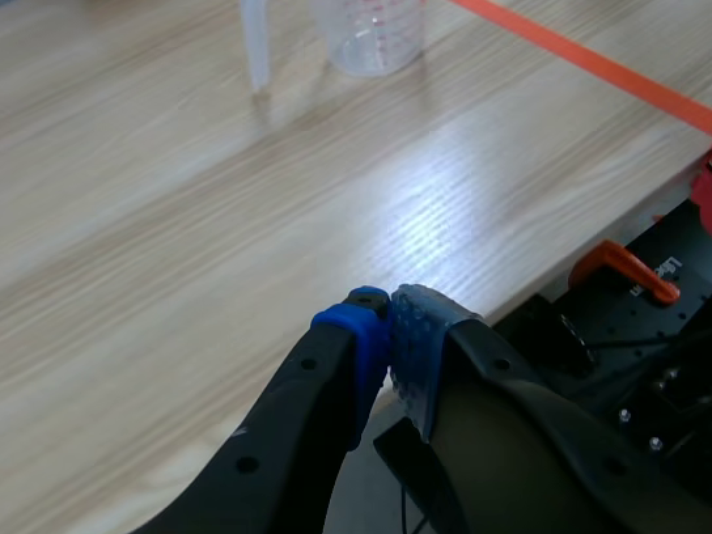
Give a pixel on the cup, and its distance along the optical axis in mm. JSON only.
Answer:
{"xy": [365, 15], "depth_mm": 333}

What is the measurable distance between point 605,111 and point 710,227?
0.326 ft

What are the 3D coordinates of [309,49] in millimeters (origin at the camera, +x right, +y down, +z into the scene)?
(-38, -176, 420)

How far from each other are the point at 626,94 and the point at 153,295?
1.063 ft

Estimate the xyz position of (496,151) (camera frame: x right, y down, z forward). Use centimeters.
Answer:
(8.8, -7.2, 32.6)

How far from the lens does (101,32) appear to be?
1.595 feet

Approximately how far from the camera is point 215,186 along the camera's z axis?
34.2 cm

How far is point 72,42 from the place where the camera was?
482 millimetres

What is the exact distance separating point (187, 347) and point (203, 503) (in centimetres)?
22.5

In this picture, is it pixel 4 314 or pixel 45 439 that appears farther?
pixel 4 314

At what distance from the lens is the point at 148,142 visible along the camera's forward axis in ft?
1.246

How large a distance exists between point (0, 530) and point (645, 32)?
494mm

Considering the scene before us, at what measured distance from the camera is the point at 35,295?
30.9 cm

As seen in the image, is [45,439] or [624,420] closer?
[45,439]

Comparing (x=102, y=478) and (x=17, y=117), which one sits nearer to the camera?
(x=102, y=478)

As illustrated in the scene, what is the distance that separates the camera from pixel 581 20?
1.290ft

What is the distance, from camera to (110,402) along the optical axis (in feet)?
0.853

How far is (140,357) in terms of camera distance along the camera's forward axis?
273 mm
